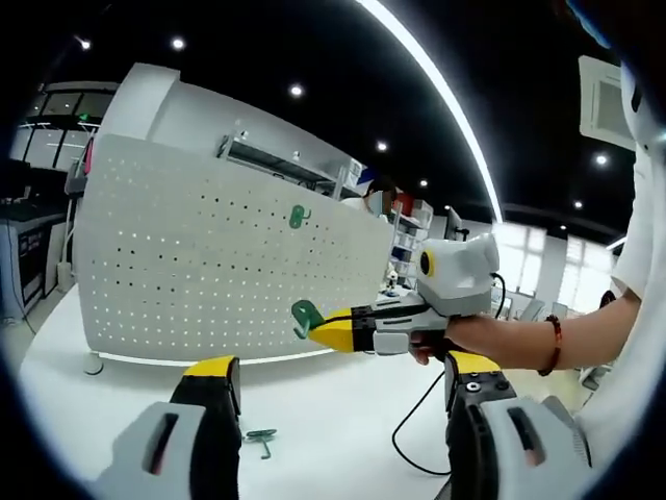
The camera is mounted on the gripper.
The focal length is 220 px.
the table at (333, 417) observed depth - 302 mm
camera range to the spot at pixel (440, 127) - 2551 mm
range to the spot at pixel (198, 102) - 1806 mm
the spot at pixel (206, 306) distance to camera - 322 mm
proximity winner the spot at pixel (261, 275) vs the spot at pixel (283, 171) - the spot at pixel (261, 275)
